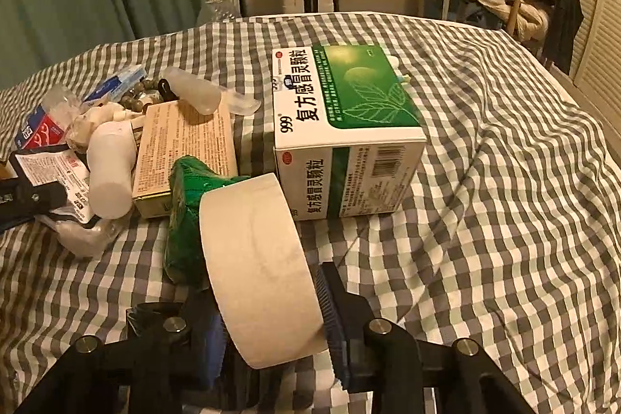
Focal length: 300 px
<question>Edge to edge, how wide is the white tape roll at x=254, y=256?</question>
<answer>~3.1 cm</answer>
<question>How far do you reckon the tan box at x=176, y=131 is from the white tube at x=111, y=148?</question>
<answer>~5.5 cm</answer>
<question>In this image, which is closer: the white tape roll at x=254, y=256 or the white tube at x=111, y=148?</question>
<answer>the white tape roll</answer>
